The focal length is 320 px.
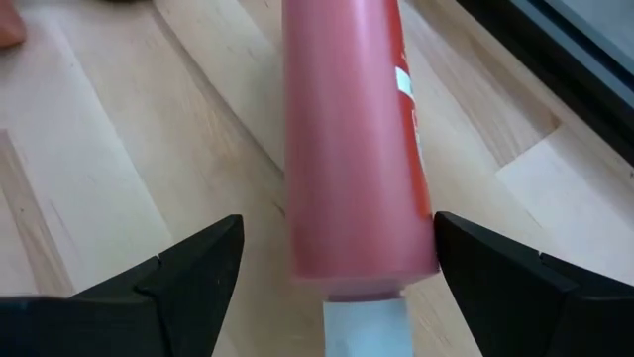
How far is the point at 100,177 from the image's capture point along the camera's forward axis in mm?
148

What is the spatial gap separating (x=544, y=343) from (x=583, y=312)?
1.3 cm

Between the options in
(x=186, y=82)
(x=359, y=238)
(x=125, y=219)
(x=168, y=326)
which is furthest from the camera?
(x=186, y=82)

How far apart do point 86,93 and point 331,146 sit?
0.141 m

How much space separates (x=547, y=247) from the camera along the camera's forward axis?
137 millimetres

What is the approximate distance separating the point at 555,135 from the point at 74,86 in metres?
0.242

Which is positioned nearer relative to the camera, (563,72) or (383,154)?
(383,154)

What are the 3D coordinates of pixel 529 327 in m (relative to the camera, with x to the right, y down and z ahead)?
(0.044, 0.031, 0.066)

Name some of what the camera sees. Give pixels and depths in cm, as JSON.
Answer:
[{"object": "red paint tube", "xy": [354, 139], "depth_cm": 9.9}]

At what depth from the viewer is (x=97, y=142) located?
154 millimetres

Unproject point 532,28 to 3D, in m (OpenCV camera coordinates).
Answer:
(0.107, -0.074, 0.157)

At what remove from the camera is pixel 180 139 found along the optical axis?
154 mm

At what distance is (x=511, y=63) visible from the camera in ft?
0.546

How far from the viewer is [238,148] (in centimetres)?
15.2

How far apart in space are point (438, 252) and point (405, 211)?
20 mm

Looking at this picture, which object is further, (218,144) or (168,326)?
(218,144)

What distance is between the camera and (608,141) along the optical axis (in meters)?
0.151

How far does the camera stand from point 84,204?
0.144 meters
